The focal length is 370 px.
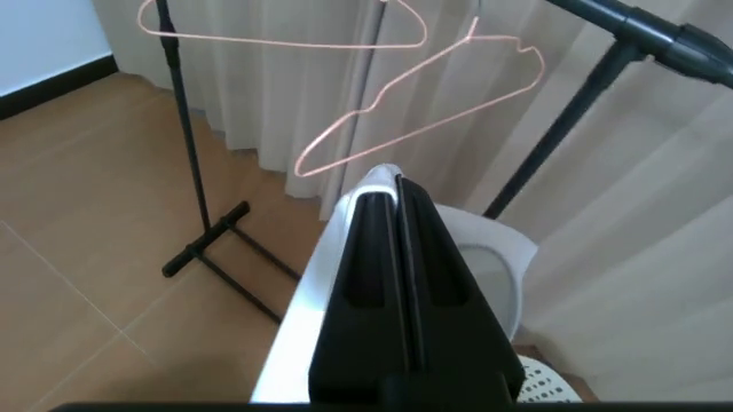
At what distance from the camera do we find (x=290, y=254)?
1433 millimetres

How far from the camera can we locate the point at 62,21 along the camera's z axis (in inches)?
58.96

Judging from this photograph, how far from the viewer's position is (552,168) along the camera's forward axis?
91.5 centimetres

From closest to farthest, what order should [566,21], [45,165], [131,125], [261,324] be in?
[566,21]
[261,324]
[45,165]
[131,125]

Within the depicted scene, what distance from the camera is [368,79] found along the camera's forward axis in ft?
3.157

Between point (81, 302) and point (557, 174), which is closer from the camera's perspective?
point (557, 174)

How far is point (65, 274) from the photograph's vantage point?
1227mm

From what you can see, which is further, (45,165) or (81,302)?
(45,165)

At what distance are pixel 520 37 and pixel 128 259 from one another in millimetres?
1373

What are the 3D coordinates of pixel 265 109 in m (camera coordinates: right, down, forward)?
(-0.358, -0.351, 1.326)

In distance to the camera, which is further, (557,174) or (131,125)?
(131,125)

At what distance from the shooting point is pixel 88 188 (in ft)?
4.651

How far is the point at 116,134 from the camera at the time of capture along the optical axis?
5.224 ft

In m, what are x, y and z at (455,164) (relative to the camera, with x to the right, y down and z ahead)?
(0.257, -0.126, 1.075)

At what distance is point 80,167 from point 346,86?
3.811ft

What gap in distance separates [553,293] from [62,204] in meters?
1.715

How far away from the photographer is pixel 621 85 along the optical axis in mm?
722

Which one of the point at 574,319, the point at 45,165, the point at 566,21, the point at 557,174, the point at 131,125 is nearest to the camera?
the point at 566,21

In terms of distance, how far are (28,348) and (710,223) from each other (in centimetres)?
175.9

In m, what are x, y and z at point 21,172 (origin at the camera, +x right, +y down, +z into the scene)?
(-1.309, -0.136, 1.400)

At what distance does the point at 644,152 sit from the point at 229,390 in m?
1.238

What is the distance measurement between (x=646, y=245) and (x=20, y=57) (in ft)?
7.165

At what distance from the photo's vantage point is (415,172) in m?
1.109
